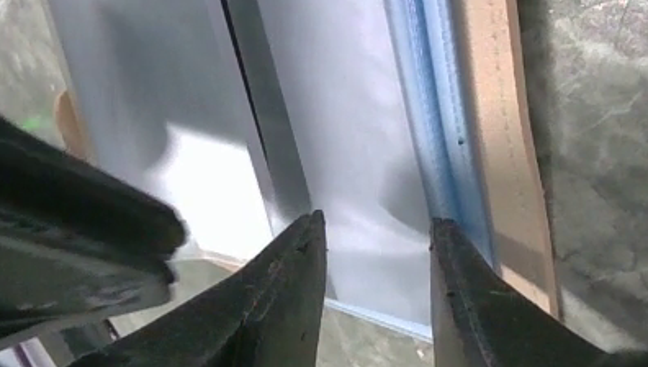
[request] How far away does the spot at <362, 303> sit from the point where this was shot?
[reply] 18 cm.
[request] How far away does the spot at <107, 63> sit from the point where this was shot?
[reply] 22 cm.
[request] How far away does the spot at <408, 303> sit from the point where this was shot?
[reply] 17 cm.
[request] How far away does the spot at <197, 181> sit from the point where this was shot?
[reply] 21 cm.
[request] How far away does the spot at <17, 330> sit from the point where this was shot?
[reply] 17 cm.
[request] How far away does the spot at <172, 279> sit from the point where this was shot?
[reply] 17 cm.
